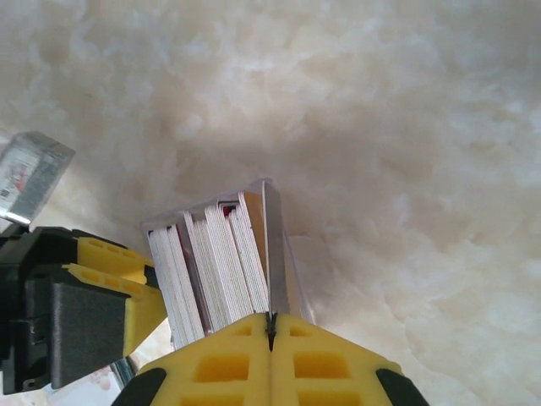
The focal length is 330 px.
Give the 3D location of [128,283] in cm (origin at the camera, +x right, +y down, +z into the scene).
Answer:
(-8.3, 4.5, 19.4)

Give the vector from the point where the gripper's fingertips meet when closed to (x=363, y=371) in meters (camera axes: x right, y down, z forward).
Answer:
(0.017, -0.005, -0.032)

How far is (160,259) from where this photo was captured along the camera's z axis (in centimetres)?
19.3

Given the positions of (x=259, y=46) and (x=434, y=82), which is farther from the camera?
(x=259, y=46)

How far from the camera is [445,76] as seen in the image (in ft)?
0.619

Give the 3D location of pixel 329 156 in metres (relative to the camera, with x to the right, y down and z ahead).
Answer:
(0.038, -0.032, 0.213)

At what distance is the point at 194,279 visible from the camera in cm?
19.1

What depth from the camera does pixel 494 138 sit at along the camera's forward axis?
0.600 ft

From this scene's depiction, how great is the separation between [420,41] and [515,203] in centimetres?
10.6

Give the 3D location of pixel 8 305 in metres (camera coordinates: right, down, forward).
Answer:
(-0.125, 0.047, 0.157)

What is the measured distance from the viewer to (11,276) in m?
0.158

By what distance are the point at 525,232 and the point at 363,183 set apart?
91 millimetres

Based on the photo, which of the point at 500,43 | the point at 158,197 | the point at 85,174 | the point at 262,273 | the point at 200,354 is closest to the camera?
the point at 200,354

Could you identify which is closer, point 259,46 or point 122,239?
point 259,46

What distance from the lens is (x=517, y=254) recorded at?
182 millimetres

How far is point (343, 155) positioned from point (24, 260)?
187 millimetres

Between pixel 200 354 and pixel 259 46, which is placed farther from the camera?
pixel 259 46

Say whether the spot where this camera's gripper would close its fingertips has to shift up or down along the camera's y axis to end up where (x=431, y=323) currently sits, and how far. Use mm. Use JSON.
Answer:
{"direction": "down", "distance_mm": 35}

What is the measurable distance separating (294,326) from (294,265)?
0.146m

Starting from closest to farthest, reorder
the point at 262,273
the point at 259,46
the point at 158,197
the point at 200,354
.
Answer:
the point at 200,354 → the point at 262,273 → the point at 259,46 → the point at 158,197

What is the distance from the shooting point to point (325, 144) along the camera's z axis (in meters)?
0.214

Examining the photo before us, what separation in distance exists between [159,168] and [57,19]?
16.6 centimetres

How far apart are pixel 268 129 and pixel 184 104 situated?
0.070m

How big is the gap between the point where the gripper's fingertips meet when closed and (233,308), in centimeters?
7.6

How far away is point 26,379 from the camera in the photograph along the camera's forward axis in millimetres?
167

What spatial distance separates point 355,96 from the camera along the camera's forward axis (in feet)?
0.675

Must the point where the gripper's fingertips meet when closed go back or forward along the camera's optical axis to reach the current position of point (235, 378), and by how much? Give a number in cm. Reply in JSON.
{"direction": "back", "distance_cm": 2.2}
